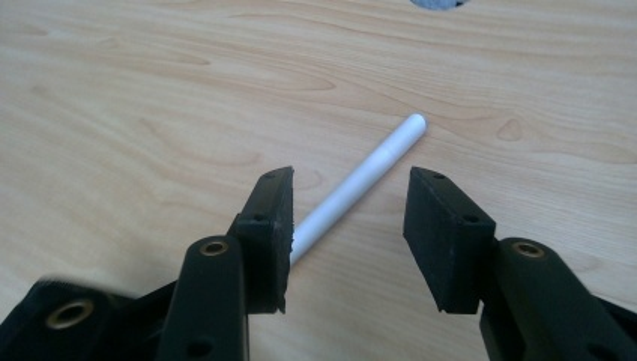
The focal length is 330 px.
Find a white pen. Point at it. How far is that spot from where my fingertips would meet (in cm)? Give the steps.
Where the fingertips would meet: pixel (343, 199), depth: about 11.2 cm
White pen: pixel (359, 181), depth: about 16.9 cm
Ahead = object depth - fingertip depth = 16.9 - 11.2 = 5.7 cm
Right of the fingertips: about 1.3 cm
Down from the fingertips: about -0.6 cm
Total distance = sqrt(ahead^2 + right^2 + down^2) = sqrt(5.7^2 + 1.3^2 + (-0.6)^2) = 5.9 cm
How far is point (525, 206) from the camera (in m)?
0.16
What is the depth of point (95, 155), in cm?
22.2
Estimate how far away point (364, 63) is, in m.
0.21
